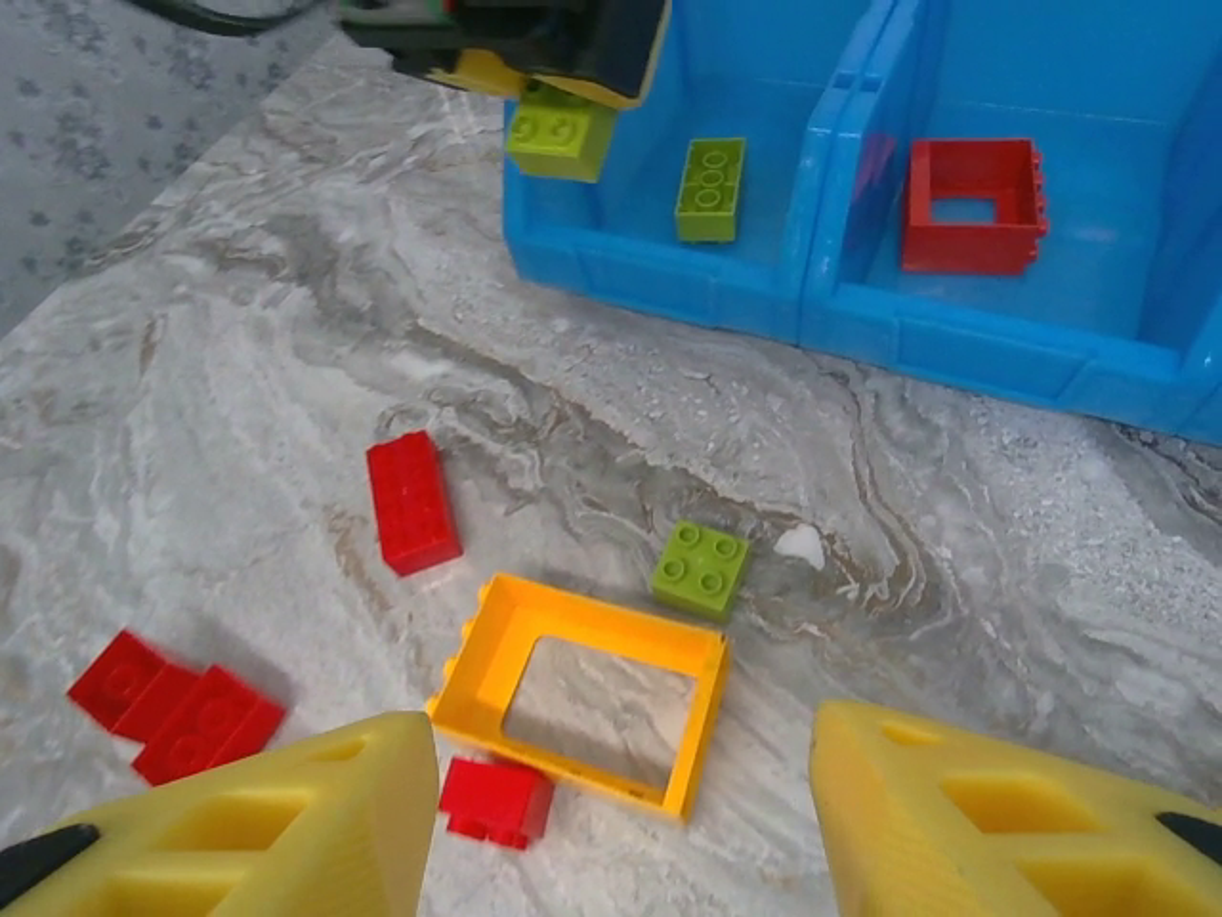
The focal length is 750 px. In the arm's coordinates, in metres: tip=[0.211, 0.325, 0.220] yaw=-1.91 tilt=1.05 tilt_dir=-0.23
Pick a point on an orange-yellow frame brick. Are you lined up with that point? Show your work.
Orange-yellow frame brick: pixel (520, 612)
Where the gripper would land, going straight down: (735, 884)
Gap right in the image ≈ -0.079 m
Gap up in the image ≈ 0.104 m
Image right, in the arm's axes = (cos(yaw), sin(yaw)) = (cos(-1.91), sin(-1.91)) = (-0.333, -0.943)
Image up, in the arm's axes = (-sin(yaw), cos(yaw)) = (0.943, -0.333)
Move = gap right · image right + gap up · image up = -0.079 · (-0.333, -0.943) + 0.104 · (0.943, -0.333) = (0.124, 0.040) m
Target = tip + move = (0.211, 0.325) + (0.124, 0.040) = (0.335, 0.365) m
Length of the move = √(0.124² + 0.040²) = 0.130 m
Lined up (within 0.02 m)? 0.130 ≥ 0.02, so no
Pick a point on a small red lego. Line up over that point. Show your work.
Small red lego: pixel (417, 533)
Where the gripper would land, going straight down: (735, 884)
Gap right in the image ≈ -0.123 m
Gap up in the image ≈ 0.138 m
Image right, in the arm's axes = (cos(yaw), sin(yaw)) = (cos(-1.91), sin(-1.91)) = (-0.333, -0.943)
Image up, in the arm's axes = (-sin(yaw), cos(yaw)) = (0.943, -0.333)
Move = gap right · image right + gap up · image up = -0.123 · (-0.333, -0.943) + 0.138 · (0.943, -0.333) = (0.171, 0.070) m
Target = tip + move = (0.211, 0.325) + (0.171, 0.070) = (0.382, 0.395) m
Length of the move = √(0.171² + 0.070²) = 0.185 m
Lined up already (within 0.02 m)? 0.185 ≥ 0.02, so no
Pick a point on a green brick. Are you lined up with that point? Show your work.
Green brick: pixel (701, 564)
Where the gripper would land, going straight down: (735, 884)
Gap right in the image ≈ 0.000 m
Gap up in the image ≈ 0.111 m
Image right, in the arm's axes = (cos(yaw), sin(yaw)) = (cos(-1.91), sin(-1.91)) = (-0.333, -0.943)
Image up, in the arm's axes = (-sin(yaw), cos(yaw)) = (0.943, -0.333)
Move = gap right · image right + gap up · image up = 0.000 · (-0.333, -0.943) + 0.111 · (0.943, -0.333) = (0.105, -0.037) m
Target = tip + move = (0.211, 0.325) + (0.105, -0.037) = (0.316, 0.288) m
Length of the move = √(0.105² + (-0.037)²) = 0.111 m
Lined up (within 0.02 m)? 0.111 ≥ 0.02, so no
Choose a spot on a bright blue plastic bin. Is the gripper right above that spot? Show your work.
Bright blue plastic bin: pixel (1037, 348)
Where the gripper would land, going straight down: (735, 884)
Gap right in the image ≈ 0.139 m
Gap up in the image ≈ 0.171 m
Image right, in the arm's axes = (cos(yaw), sin(yaw)) = (cos(-1.91), sin(-1.91)) = (-0.333, -0.943)
Image up, in the arm's axes = (-sin(yaw), cos(yaw)) = (0.943, -0.333)
Move = gap right · image right + gap up · image up = 0.139 · (-0.333, -0.943) + 0.171 · (0.943, -0.333) = (0.115, -0.188) m
Target = tip + move = (0.211, 0.325) + (0.115, -0.188) = (0.326, 0.137) m
Length of the move = √(0.115² + (-0.188)²) = 0.220 m
Lined up (within 0.02 m)? 0.220 ≥ 0.02, so no
